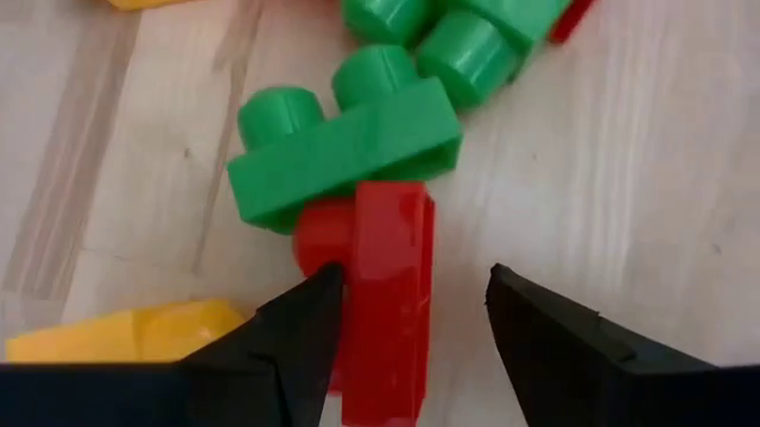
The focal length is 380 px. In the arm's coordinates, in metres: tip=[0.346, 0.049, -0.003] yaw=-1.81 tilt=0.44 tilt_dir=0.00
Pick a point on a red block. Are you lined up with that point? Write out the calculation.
Red block: at (386, 285)
Where the gripper would land: (418, 280)
Offset right in the picture ≈ -0.007 m
Offset up in the picture ≈ 0.001 m
Picture right, in the arm's axes = (cos(yaw), sin(yaw)) = (cos(-1.81), sin(-1.81)) = (-0.237, -0.972)
Picture up, in the arm's axes = (-sin(yaw), cos(yaw)) = (0.972, -0.237)
Move = offset right * picture right + offset up * picture up = -0.007 * (-0.237, -0.972) + 0.001 * (0.972, -0.237) = (0.003, 0.007) m
Target = tip + move = (0.346, 0.049) + (0.003, 0.007) = (0.349, 0.056) m
Length of the move = sqrt(0.003^2 + 0.007^2) = 0.008 m
Lined up (within 0.02 m)? 0.008 < 0.02, so yes
